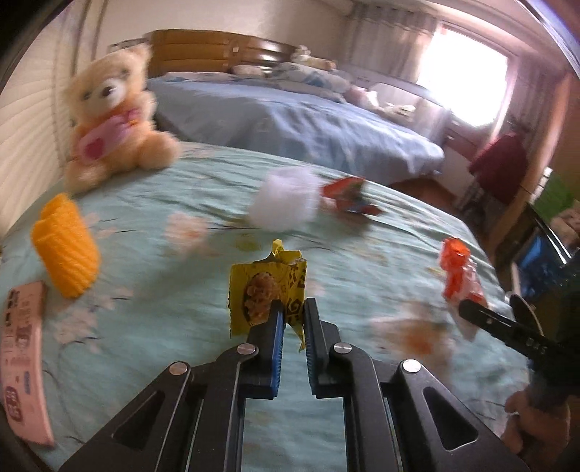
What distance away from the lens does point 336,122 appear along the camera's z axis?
0.528 m

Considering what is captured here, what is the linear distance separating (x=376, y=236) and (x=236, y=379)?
0.835ft

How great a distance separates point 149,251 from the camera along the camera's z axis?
0.592 ft

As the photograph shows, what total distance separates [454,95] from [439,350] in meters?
2.866

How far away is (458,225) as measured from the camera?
389mm

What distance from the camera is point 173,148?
0.272 metres

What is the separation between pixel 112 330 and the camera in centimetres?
12.0

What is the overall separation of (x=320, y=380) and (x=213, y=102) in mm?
692

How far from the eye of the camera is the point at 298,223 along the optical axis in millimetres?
231

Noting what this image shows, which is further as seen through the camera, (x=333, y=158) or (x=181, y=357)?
(x=333, y=158)

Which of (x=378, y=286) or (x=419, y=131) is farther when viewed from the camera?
(x=419, y=131)

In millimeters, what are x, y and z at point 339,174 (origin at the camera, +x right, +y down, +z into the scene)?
(83, -138, 385)

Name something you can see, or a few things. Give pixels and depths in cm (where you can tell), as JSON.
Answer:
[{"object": "green floral bed", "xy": [174, 327], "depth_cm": 14.1}, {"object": "white foam net", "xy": [285, 203]}, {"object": "torn red snack packet", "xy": [348, 196], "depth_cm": 27.6}, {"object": "orange foam fruit net", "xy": [67, 251]}, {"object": "yellow snack wrapper", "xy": [261, 291], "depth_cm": 12.0}, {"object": "teddy bear", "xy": [112, 120]}]

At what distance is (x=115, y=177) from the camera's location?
9.75 inches

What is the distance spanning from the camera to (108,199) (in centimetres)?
21.4

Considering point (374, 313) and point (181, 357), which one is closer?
point (181, 357)

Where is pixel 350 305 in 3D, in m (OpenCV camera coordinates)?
(0.051, 0.049, 0.191)

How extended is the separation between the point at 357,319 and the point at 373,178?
638 millimetres
